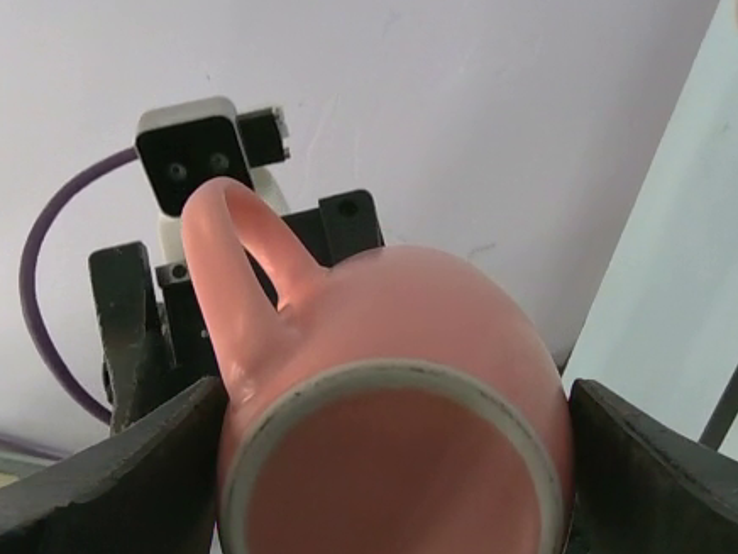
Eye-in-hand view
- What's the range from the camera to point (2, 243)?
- From where the picture was taken, point (2, 243) is about 77.1 cm away.
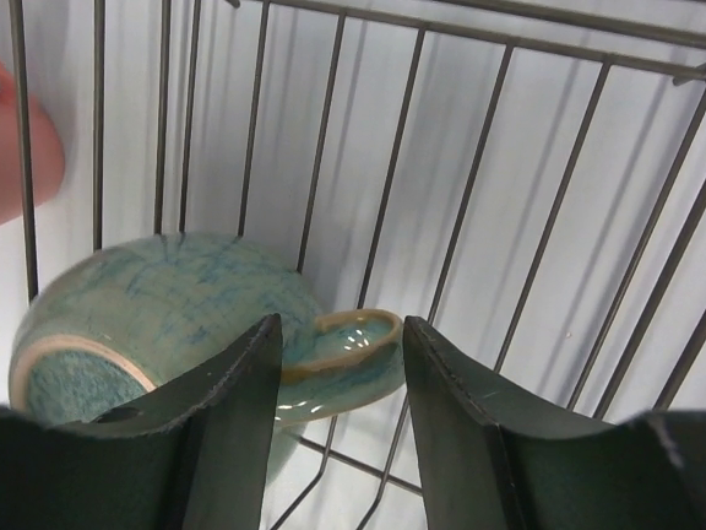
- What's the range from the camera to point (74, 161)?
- From where the picture was taken, point (74, 161) is about 25.6 cm away.
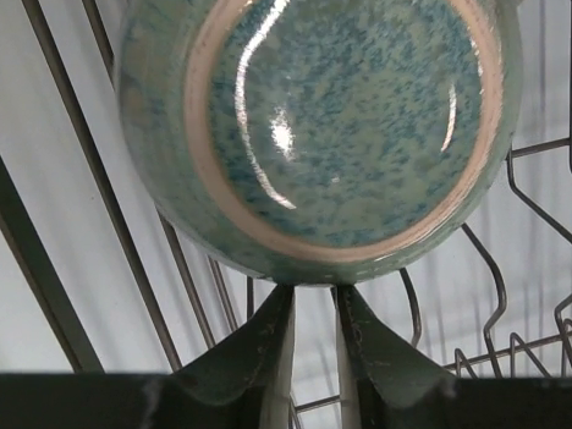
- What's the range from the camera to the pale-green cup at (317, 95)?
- From where the picture was taken, the pale-green cup at (317, 95) is about 10.2 cm away.
